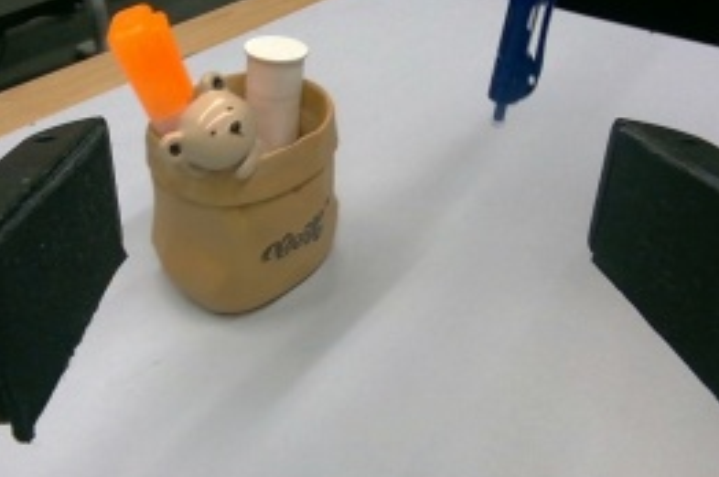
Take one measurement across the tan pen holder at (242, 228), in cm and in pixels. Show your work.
Real size: about 8.0 cm
Opposite edges: (153, 232), (334, 178)
Apparent size = sqrt((334 - 153)^2 + (232 - 178)^2) = 189 px
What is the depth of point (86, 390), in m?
0.232
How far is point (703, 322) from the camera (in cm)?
8.1
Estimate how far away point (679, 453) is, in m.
0.205
